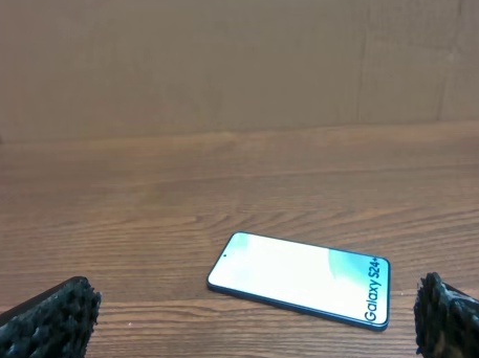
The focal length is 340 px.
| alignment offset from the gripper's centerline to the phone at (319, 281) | Right: 0.052 metres, then down: 0.143 metres |
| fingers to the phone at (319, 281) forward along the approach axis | 0.157 metres |
